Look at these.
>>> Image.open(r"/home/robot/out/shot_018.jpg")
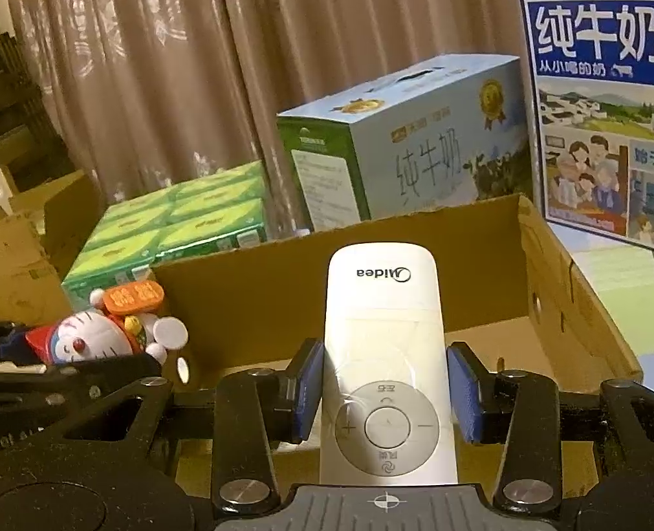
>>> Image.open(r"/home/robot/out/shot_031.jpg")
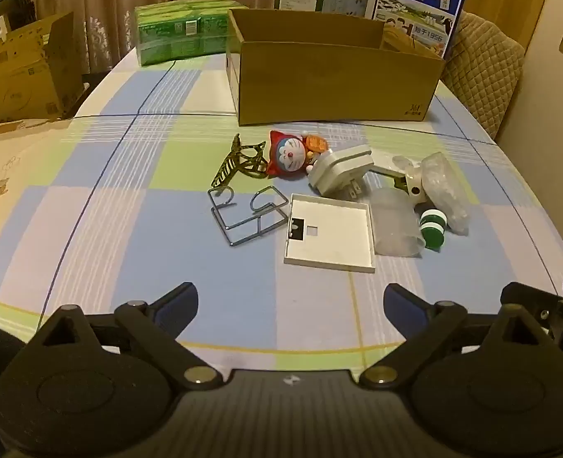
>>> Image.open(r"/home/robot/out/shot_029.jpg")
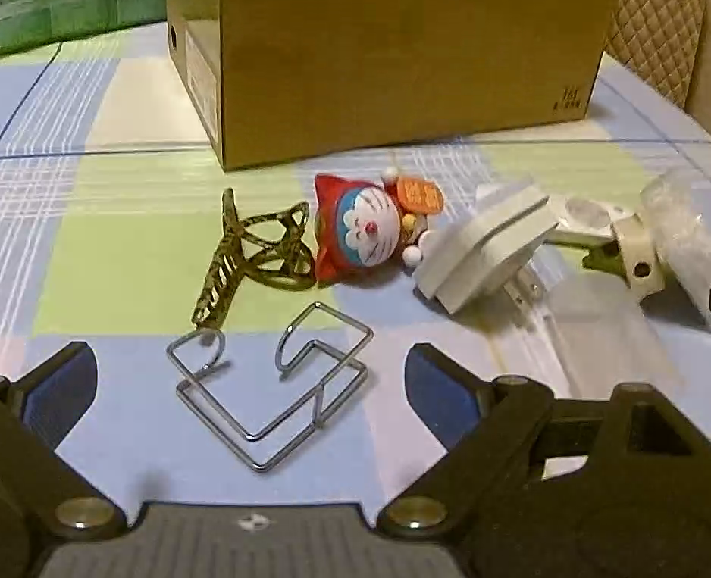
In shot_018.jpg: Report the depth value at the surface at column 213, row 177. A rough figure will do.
I'd say 71 cm.

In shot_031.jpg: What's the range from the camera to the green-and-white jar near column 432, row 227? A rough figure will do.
The camera is 30 cm from the green-and-white jar near column 432, row 227.

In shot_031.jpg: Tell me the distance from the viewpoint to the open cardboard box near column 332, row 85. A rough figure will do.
It's 41 cm away.

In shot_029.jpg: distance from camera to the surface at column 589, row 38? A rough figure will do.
About 42 cm.

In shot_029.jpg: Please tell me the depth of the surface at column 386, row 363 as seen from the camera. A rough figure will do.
I'd estimate 26 cm.

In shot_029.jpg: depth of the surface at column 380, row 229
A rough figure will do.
27 cm, roughly.

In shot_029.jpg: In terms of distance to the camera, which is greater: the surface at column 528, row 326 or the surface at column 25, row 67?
The surface at column 25, row 67, I'd say.

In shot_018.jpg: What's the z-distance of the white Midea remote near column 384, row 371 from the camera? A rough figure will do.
Its depth is about 14 cm.

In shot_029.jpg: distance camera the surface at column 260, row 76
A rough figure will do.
32 cm from the camera.

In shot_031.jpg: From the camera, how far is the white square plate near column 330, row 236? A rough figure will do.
32 cm or so.

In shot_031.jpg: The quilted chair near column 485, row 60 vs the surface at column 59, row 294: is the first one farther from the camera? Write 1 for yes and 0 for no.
1

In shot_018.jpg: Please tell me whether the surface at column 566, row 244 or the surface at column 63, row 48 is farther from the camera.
The more distant is the surface at column 63, row 48.

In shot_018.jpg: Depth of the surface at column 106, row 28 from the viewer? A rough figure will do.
Around 144 cm.

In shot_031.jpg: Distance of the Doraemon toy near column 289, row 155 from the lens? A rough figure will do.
Estimated at 34 cm.

